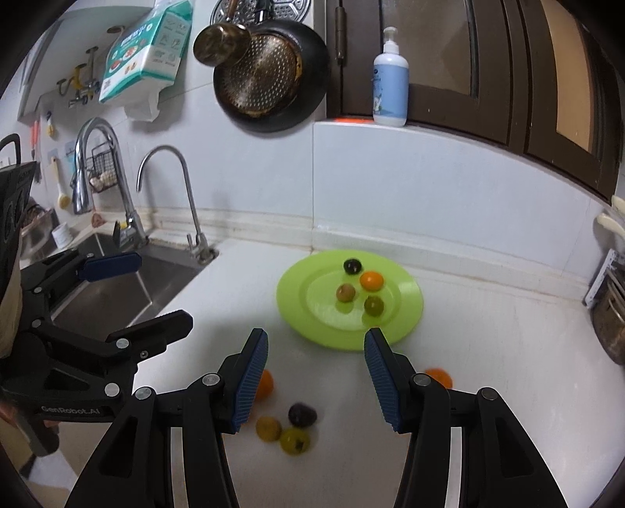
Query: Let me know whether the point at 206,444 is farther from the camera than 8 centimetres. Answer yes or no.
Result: no
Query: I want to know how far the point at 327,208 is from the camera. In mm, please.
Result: 438 millimetres
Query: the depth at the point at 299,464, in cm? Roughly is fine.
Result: 17 centimetres
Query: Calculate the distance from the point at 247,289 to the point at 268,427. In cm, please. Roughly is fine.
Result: 24 centimetres
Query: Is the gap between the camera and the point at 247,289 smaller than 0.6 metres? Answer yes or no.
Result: yes
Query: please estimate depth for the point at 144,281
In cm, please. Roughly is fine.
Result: 41 centimetres
